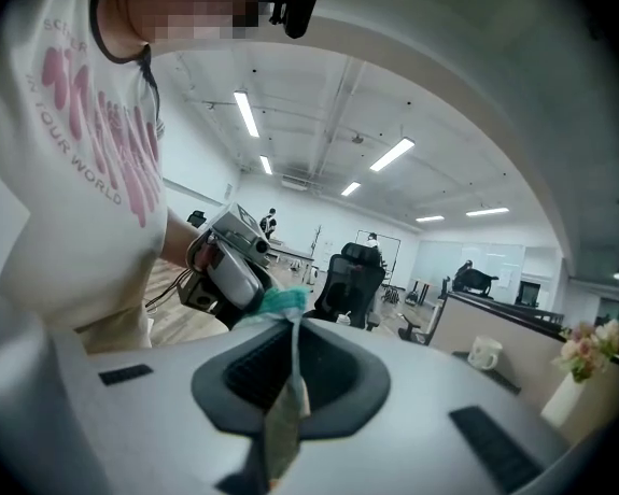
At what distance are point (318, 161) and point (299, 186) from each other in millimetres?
1163

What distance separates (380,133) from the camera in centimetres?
273.3

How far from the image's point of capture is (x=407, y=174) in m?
3.735

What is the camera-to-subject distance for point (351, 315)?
1354 mm

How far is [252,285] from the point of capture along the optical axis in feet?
0.409

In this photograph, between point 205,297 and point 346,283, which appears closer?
point 205,297

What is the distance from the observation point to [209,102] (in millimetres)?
2263

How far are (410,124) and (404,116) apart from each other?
0.703ft

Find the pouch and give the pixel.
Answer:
(278, 423)

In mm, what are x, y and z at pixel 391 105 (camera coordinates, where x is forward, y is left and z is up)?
(2020, -1431, 2335)

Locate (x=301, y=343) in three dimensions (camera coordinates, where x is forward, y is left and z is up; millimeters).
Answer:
(100, 4, -64)

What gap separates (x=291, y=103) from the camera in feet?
7.769

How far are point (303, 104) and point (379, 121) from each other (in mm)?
1458

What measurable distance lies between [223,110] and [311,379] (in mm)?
4368

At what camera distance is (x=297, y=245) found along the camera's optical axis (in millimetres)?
5213

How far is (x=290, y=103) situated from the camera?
2.371m

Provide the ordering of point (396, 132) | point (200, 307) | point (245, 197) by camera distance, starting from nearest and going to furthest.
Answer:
1. point (200, 307)
2. point (396, 132)
3. point (245, 197)

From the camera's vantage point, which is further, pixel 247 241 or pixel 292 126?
pixel 292 126
